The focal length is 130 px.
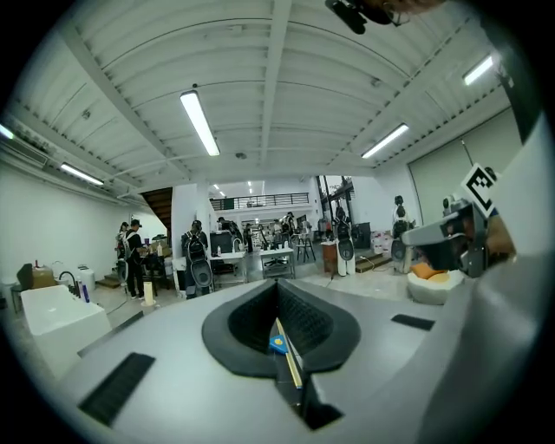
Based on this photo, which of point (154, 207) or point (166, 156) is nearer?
point (166, 156)

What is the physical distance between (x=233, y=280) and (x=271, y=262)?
0.993 meters

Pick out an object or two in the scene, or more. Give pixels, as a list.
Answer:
- squeegee [278, 342]

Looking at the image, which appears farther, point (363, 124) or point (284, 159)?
point (284, 159)

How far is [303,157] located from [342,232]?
1971mm

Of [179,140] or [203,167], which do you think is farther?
[203,167]

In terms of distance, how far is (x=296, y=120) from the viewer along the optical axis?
5.931 ft

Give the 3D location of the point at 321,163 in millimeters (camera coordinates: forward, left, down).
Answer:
(3317, -1247, -1511)

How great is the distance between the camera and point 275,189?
5340 mm

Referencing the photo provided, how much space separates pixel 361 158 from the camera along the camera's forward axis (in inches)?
121.85

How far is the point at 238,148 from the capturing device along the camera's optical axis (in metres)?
2.334

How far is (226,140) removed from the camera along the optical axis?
6.674ft

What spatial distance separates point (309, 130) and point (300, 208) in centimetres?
358.4

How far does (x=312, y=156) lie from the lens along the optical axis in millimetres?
2958

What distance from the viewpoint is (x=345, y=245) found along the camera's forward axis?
2457 mm

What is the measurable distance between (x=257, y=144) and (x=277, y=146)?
0.409 meters

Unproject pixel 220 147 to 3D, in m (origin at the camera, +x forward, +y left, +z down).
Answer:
(2.217, 1.057, -1.357)

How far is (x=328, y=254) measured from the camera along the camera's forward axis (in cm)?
287.7
